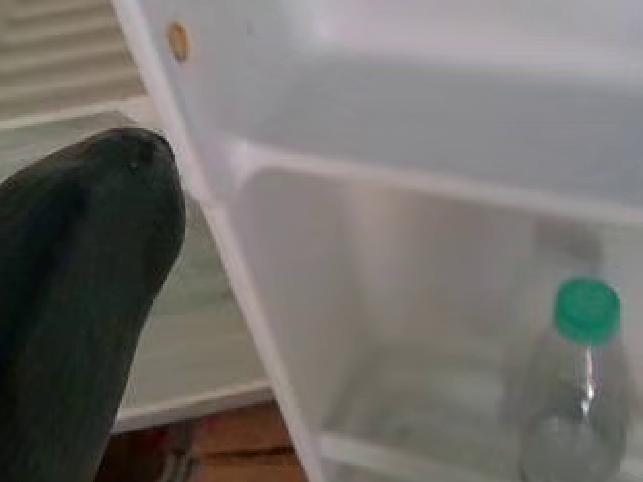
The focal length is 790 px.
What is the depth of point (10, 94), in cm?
53.7
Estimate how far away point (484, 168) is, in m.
0.27
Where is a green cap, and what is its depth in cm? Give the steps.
Location: (585, 311)
Edges: (586, 278), (586, 343)
Apparent size = 343 − 278 = 65 px
True size ≈ 2.8 cm
Distance from the camera = focal length × true size / apparent size = 790 × 2.8 / 65 = 34.0 cm
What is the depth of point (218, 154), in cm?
29.0
